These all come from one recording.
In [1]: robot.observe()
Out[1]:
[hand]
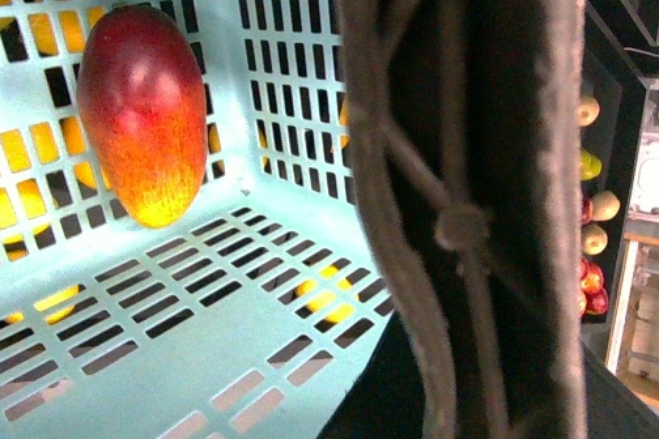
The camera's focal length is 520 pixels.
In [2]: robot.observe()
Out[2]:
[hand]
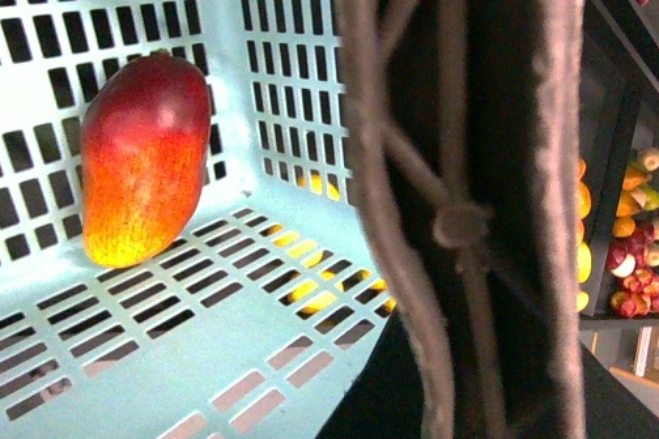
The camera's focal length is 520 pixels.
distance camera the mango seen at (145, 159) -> The depth is 25.1cm.
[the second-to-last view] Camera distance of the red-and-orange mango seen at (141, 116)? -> About 25.2cm.
